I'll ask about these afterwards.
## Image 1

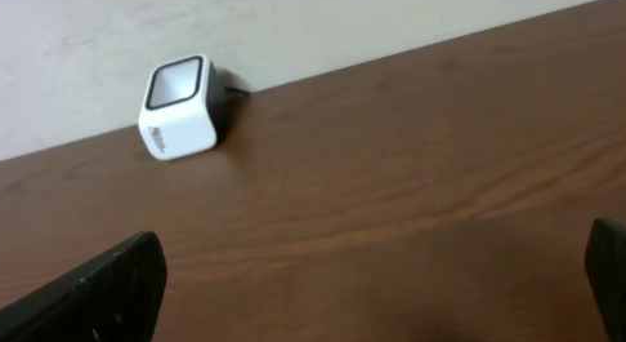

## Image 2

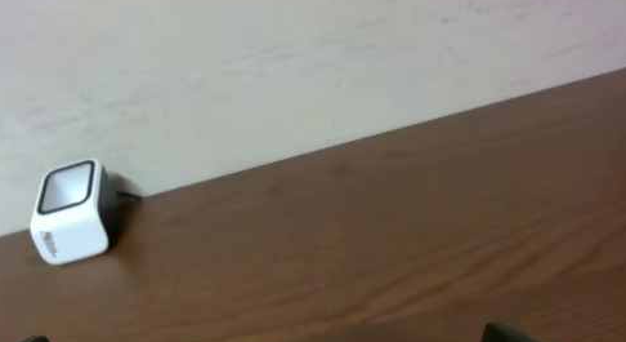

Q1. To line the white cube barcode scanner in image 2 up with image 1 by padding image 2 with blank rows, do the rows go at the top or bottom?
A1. Bottom.

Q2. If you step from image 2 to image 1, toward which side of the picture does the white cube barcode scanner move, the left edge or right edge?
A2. Right edge.

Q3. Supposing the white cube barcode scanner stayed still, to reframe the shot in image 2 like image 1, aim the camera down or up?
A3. Down.

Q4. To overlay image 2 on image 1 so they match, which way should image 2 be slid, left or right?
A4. Right.

